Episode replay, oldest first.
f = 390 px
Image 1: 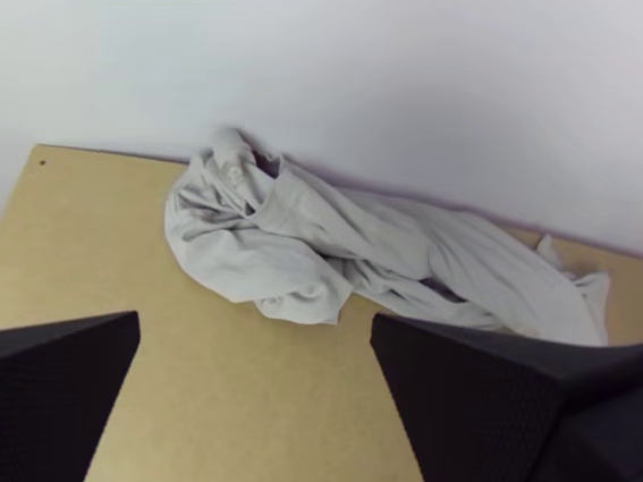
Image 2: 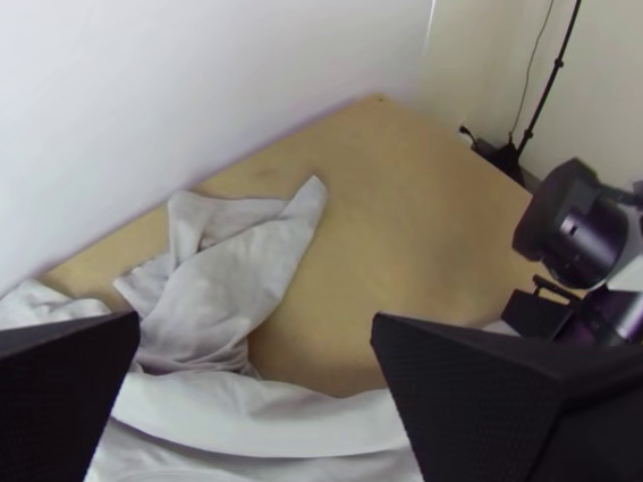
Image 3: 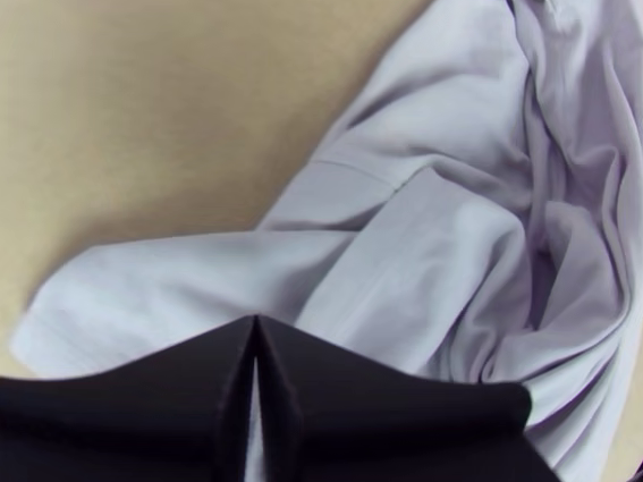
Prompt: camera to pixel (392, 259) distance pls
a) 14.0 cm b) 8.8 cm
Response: a

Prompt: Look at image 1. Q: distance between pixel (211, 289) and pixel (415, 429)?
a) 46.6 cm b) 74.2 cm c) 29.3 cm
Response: c

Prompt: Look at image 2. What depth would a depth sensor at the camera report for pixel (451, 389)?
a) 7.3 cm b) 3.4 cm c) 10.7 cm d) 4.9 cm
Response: a

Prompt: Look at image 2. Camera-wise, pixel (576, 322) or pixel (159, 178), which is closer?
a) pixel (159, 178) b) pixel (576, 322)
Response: b

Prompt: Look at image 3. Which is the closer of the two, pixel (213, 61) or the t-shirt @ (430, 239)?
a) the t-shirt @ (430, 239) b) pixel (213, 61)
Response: a

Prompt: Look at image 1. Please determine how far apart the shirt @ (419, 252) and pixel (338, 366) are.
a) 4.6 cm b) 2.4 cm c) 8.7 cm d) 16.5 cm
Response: d

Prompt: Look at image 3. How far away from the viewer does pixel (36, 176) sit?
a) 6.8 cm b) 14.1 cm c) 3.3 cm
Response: b

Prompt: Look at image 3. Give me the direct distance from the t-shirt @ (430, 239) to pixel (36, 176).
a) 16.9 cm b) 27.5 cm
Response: a

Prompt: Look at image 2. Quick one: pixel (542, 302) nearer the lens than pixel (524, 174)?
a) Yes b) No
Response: a

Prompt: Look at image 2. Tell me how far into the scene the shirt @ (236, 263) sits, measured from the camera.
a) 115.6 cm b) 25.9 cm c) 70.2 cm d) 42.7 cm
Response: d

